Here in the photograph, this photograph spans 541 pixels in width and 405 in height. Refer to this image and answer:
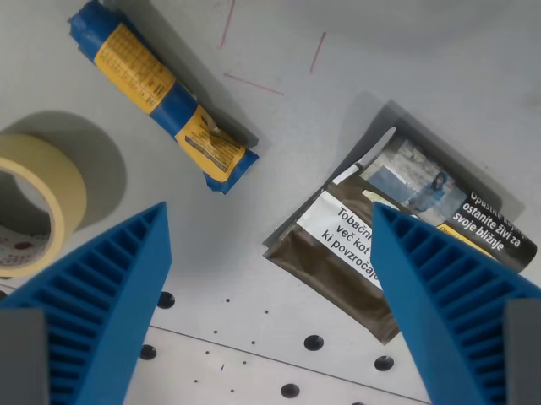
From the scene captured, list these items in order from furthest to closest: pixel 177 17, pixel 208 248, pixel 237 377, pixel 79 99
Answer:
pixel 237 377, pixel 208 248, pixel 79 99, pixel 177 17

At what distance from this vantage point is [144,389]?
48.8 centimetres

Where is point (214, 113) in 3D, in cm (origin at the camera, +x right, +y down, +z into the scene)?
(-4.3, -7.0, 37.6)

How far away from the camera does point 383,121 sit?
379 millimetres

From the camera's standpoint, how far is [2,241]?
0.397 metres

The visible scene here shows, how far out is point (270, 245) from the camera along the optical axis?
0.423 metres

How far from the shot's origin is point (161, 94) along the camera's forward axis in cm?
33.7

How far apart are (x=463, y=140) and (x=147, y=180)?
242mm

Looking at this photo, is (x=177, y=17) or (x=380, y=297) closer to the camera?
(x=177, y=17)

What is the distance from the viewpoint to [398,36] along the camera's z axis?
353 millimetres

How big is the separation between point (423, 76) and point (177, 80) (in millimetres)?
172

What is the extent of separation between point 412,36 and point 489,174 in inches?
4.88

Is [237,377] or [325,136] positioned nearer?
[325,136]

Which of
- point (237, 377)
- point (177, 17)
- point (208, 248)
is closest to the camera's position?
point (177, 17)

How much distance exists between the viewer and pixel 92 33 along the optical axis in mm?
320

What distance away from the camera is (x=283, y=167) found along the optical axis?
1.291 feet

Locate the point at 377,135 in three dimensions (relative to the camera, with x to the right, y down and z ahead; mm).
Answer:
(78, -54, 383)

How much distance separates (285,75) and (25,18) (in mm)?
179

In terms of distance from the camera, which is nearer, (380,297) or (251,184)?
(251,184)

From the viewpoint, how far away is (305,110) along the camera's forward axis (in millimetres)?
375

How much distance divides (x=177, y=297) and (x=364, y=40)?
0.258 meters

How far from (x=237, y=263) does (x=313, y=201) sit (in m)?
0.085

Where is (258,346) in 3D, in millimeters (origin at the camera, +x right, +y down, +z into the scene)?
(-14, 126, 466)
